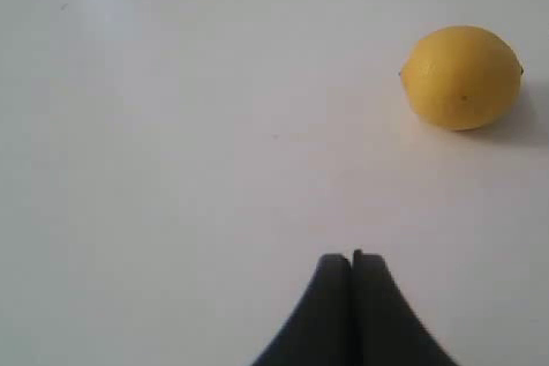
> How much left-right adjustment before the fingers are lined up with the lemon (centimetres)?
5.7 cm to the right
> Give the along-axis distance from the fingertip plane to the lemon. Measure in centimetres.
17.4 cm
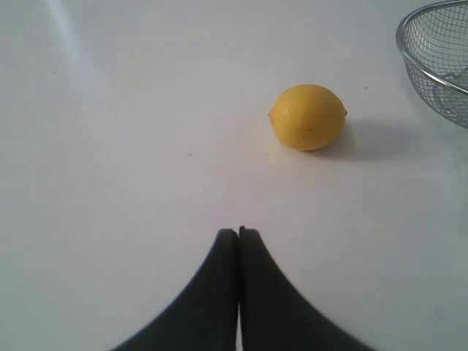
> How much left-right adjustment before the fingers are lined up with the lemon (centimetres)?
5.7 cm to the right
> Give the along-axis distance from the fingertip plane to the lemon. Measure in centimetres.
17.4 cm
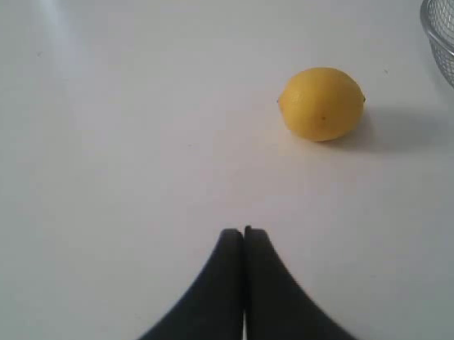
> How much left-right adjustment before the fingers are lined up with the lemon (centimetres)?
5.7 cm to the right
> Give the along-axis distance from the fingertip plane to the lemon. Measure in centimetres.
17.3 cm
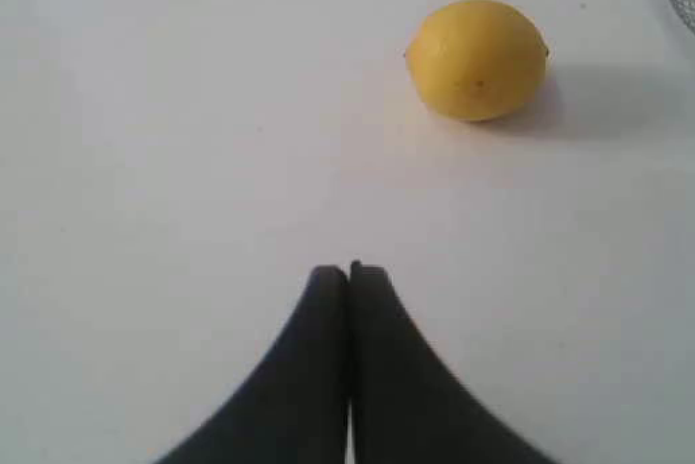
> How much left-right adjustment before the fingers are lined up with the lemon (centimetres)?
5.7 cm to the right
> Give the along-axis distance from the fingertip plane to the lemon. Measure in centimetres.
17.4 cm
